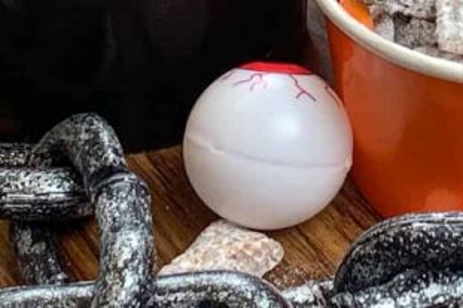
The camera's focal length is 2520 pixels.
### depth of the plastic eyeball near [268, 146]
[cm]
Looks like 49.7 cm.

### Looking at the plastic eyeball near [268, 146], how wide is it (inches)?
Something like 1.3 in.

